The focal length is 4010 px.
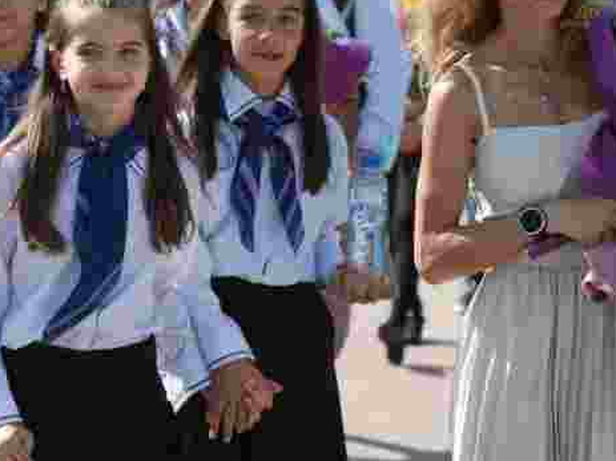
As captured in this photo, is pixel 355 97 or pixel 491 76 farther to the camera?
pixel 355 97

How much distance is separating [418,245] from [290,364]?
119cm

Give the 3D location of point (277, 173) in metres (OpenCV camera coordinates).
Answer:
(-0.07, -0.13, 9.19)

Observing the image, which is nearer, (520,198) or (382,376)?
(520,198)

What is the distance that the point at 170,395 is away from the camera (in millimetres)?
8584

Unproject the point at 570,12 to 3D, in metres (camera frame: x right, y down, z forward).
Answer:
(0.53, -0.44, 8.16)

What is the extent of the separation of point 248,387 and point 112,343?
473 mm

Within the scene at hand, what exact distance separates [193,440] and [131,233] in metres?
1.07

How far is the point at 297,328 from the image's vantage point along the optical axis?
361 inches

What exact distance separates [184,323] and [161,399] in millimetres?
238

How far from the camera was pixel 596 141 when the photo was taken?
797 cm

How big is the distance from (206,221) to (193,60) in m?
0.46

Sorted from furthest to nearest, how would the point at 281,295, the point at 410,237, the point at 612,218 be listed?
1. the point at 410,237
2. the point at 281,295
3. the point at 612,218

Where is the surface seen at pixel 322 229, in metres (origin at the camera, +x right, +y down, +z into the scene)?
(0.03, 0.00, 9.37)

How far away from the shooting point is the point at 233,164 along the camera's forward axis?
917 centimetres

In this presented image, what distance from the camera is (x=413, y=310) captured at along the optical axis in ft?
51.9

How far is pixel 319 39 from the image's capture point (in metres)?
9.55

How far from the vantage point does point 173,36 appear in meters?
11.0

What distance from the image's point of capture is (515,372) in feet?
26.1

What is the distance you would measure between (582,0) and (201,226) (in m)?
1.28

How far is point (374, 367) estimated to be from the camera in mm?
15562

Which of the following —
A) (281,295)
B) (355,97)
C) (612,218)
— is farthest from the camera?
(355,97)

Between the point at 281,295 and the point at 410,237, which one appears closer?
the point at 281,295
